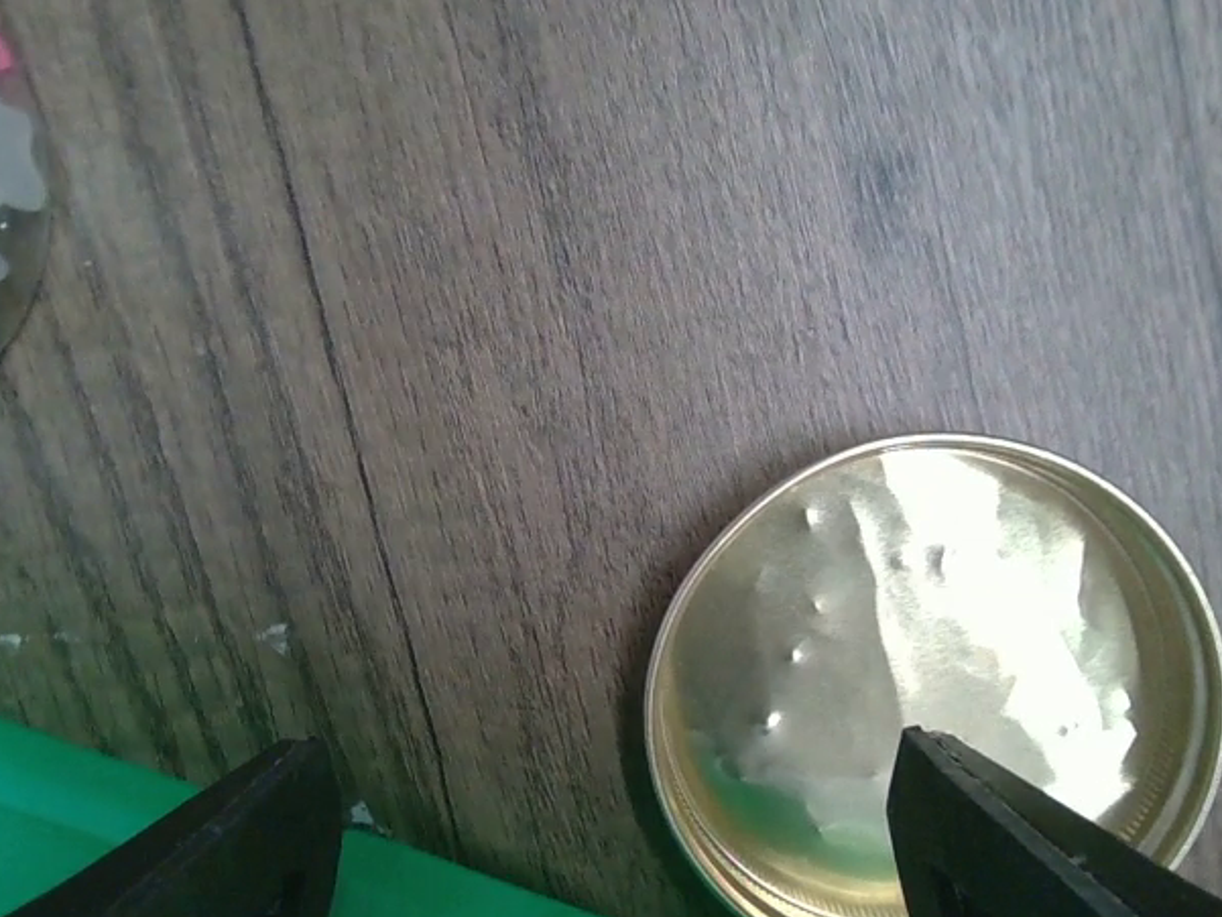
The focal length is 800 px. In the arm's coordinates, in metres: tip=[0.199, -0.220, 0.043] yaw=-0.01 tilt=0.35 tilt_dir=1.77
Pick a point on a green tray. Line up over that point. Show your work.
Green tray: pixel (41, 804)
Where the gripper would land: (633, 688)
Gap right in the picture ~ -0.074 m
Gap up in the picture ~ -0.005 m
Picture right, in the arm's axes = (cos(yaw), sin(yaw)) = (cos(-0.01), sin(-0.01)) = (1.000, -0.010)
Picture up, in the arm's axes = (-sin(yaw), cos(yaw)) = (0.010, 1.000)
Move = gap right * picture right + gap up * picture up = -0.074 * (1.000, -0.010) + (-0.005) * (0.010, 1.000) = (-0.074, -0.004) m
New position = tip + move = (0.199, -0.220) + (-0.074, -0.004) = (0.125, -0.224) m
Length of the move = sqrt((-0.074)**2 + (-0.004)**2) = 0.074 m
Already lined up (within 0.02 m)? 0.074 >= 0.02, so no
